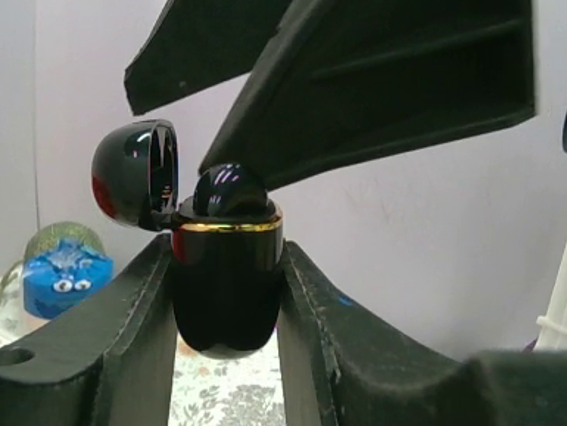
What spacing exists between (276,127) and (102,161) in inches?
1.75

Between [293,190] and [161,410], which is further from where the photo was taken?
[293,190]

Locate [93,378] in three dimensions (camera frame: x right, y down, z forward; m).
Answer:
(-0.021, 0.018, 0.063)

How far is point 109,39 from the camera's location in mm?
856

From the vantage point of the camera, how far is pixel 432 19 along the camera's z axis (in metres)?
0.139

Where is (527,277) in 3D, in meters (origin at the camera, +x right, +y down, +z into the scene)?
(0.312, 0.082, 0.774)

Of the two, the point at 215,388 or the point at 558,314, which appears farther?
the point at 215,388

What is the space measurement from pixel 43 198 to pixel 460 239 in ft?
2.259

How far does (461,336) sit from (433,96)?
0.734 metres

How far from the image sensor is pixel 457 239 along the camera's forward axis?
30.94 inches

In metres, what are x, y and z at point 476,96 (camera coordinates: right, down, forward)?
(0.048, -0.029, 0.147)

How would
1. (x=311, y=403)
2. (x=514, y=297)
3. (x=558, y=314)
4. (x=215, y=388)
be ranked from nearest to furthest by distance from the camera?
1. (x=311, y=403)
2. (x=558, y=314)
3. (x=215, y=388)
4. (x=514, y=297)

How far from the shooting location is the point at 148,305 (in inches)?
3.79

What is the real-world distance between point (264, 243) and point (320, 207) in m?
0.710

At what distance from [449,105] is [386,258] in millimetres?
689

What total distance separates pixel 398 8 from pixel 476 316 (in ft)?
2.418

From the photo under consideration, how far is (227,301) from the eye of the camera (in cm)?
12.2

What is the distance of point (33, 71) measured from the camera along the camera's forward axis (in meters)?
0.919

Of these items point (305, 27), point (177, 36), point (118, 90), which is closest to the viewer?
point (305, 27)

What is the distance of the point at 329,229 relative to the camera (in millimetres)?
837

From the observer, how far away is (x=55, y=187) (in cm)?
97.3

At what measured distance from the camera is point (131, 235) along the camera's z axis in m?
0.950

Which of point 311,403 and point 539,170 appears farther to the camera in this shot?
point 539,170
